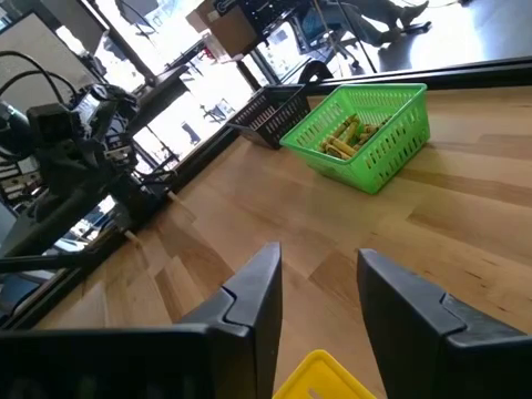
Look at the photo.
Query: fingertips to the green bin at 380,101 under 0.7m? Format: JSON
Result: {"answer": true}
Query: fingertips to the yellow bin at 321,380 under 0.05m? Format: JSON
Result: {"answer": false}
